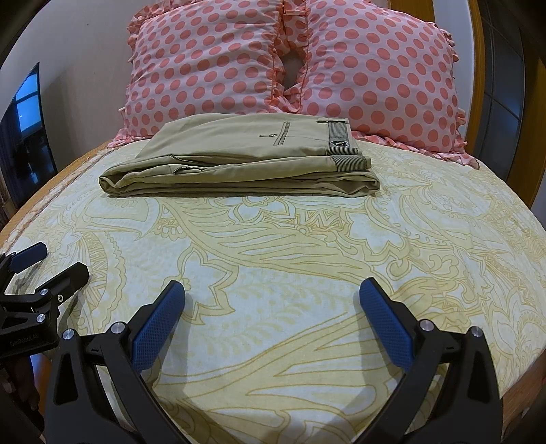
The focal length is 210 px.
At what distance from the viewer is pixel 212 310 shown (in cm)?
10.3

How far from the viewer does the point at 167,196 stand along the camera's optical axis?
0.201m

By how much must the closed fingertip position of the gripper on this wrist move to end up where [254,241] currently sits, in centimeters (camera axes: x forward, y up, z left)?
(1.6, 2.4, 1.4)

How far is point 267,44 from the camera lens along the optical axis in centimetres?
33.5

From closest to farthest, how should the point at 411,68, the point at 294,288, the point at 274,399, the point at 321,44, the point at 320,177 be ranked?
the point at 274,399 → the point at 294,288 → the point at 320,177 → the point at 411,68 → the point at 321,44

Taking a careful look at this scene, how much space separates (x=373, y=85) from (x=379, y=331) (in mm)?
406

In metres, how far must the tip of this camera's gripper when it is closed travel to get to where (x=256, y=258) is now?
0.018

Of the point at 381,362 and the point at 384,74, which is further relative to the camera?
the point at 384,74

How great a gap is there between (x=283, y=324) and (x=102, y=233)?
0.185 metres

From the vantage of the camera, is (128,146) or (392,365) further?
(128,146)

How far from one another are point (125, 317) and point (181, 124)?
13.26 inches

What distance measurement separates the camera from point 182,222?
0.540 ft

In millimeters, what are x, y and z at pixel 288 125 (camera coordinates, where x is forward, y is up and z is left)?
(309, 154, -26)

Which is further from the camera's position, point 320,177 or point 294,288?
point 320,177

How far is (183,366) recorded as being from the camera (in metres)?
0.077

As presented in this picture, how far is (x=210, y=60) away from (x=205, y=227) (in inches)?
15.98

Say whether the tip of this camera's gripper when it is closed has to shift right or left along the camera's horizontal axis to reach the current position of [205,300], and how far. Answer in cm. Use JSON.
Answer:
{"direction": "left", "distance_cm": 3.9}

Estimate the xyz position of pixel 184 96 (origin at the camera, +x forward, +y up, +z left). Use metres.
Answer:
(0.373, 0.279, 0.194)

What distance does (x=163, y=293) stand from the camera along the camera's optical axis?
0.294ft

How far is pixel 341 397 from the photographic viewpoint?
6.5 cm

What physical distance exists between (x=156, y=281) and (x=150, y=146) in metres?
0.265

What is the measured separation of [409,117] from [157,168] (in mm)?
433

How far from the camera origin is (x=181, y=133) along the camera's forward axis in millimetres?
301

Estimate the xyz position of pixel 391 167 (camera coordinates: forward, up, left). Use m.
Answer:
(0.248, 0.076, -0.162)

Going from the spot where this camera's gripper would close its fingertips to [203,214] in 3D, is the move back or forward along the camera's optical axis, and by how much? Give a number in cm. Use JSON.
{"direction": "forward", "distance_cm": 4.4}

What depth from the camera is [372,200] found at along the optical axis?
18.0 centimetres

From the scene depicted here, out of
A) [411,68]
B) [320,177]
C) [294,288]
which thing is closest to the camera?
[294,288]
